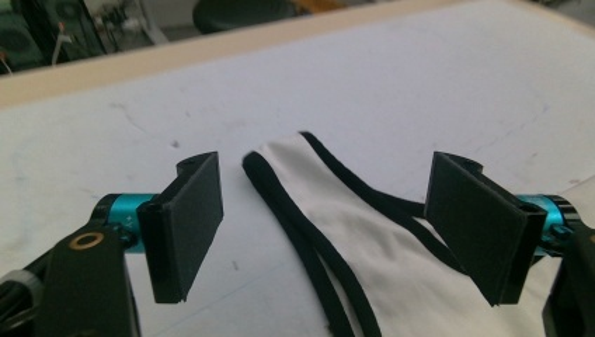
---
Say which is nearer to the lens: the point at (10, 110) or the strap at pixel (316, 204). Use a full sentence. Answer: From the camera's viewpoint, the closer of the point at (10, 110) and the strap at pixel (316, 204) is the strap at pixel (316, 204).
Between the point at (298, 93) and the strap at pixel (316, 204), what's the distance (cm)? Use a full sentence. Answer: The Euclidean distance from the point at (298, 93) to the strap at pixel (316, 204) measures 12.2 centimetres.
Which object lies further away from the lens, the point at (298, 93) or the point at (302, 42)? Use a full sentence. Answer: Comparing how far the point at (298, 93) and the point at (302, 42) are from the camera, the farther is the point at (302, 42).
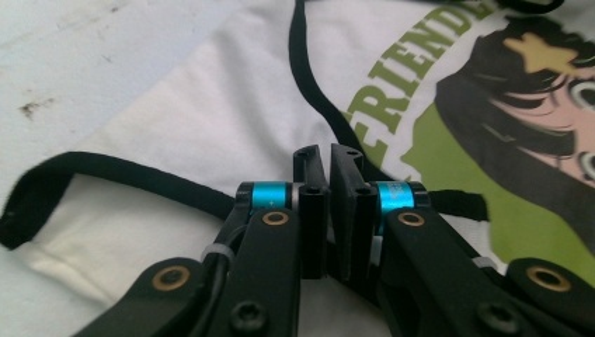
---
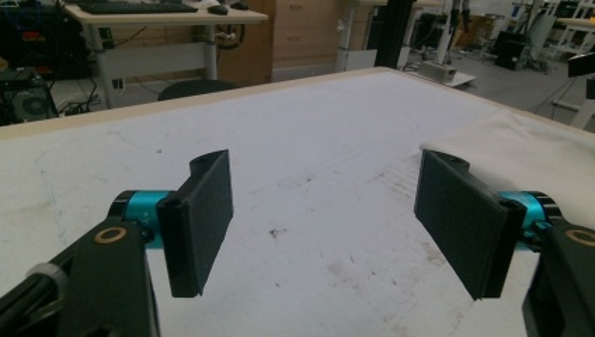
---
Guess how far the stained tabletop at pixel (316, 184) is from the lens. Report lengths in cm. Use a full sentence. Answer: The range from the camera to the stained tabletop at pixel (316, 184) is 28.1 centimetres.
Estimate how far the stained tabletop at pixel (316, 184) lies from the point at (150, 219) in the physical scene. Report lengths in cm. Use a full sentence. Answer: From the point at (150, 219) to the stained tabletop at pixel (316, 184) it is 20.7 centimetres.
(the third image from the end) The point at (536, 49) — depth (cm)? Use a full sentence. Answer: In camera coordinates, the point at (536, 49) has a depth of 38.7 centimetres.
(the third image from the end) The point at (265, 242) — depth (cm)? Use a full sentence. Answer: The distance between the lens and the point at (265, 242) is 17.7 centimetres.
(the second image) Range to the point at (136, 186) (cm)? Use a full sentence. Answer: The point at (136, 186) is at a depth of 11.7 centimetres.
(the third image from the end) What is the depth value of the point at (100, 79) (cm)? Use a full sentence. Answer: The distance from the camera to the point at (100, 79) comes out to 26.9 centimetres.
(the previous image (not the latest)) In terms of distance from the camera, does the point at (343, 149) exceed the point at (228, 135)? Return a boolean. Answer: False
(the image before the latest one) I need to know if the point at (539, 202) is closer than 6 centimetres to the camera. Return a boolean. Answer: False
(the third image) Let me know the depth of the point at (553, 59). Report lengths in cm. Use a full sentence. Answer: Seen from the camera, the point at (553, 59) lies at a depth of 367.4 centimetres.
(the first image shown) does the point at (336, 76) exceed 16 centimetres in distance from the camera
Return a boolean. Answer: True
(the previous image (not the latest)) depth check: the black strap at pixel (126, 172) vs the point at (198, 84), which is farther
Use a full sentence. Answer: As for the black strap at pixel (126, 172) and the point at (198, 84), the farther away is the point at (198, 84).
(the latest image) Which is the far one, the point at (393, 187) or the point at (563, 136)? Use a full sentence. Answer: For the point at (393, 187) versus the point at (563, 136), the deeper object is the point at (563, 136).
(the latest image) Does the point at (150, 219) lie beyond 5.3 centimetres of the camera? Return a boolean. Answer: True
